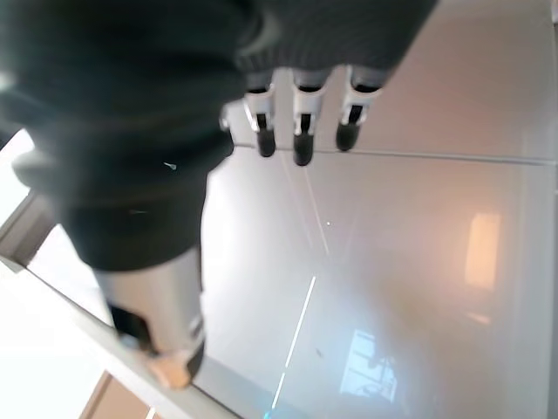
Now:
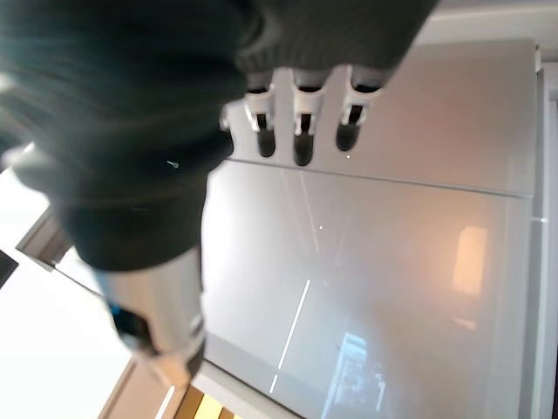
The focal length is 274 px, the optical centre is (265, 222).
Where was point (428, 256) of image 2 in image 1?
[432, 239]
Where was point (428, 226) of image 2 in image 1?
[432, 204]
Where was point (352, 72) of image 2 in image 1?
on the gripper
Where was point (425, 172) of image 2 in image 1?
[427, 142]
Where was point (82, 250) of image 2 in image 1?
on the gripper
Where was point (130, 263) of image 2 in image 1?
on the gripper
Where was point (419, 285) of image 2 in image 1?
[422, 275]
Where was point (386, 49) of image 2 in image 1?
on the gripper
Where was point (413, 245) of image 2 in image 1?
[414, 228]
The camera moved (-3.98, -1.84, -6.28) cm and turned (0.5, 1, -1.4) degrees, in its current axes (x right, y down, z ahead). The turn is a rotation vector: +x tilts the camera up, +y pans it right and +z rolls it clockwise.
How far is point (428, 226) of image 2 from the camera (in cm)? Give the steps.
Same point in image 1: (432, 204)
Lens distortion: small
Without the rotation = (432, 204) rotated by (-0.5, -1, 1.4) degrees = (426, 211)
Parallax in y = 211 - 226 = -15 px
Pixels from centre = 211 - 222 = -11 px
Depth = (focal length × move down - pixels from centre × move ahead) / parallax = (274 × (-1.84) - (-11) × (-6.28)) / (-15) = (-504.16 - 69.08) / (-15) = -573.24 / (-15) = 38.2 cm
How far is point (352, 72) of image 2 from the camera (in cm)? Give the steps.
Same point in image 1: it moves with the camera, so can't triangulate
Estimated depth ≈ 12.5 cm
